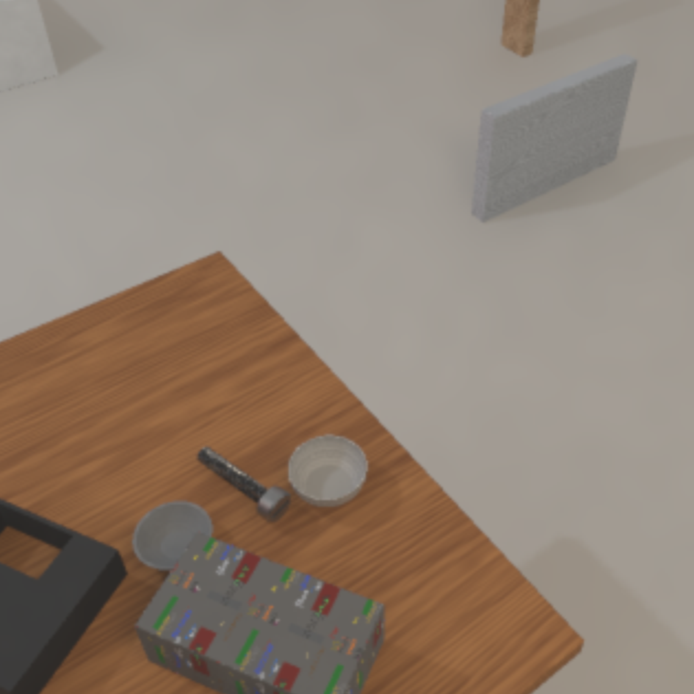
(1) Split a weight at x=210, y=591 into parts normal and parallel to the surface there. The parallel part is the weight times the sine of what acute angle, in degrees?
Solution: 0
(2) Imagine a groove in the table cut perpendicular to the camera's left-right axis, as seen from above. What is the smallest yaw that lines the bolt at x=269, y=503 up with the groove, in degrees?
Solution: 49
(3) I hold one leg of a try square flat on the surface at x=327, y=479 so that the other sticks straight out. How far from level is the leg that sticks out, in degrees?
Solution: 89
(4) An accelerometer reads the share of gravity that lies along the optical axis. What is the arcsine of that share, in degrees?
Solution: 46
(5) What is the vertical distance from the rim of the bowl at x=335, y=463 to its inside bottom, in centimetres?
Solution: 3.3
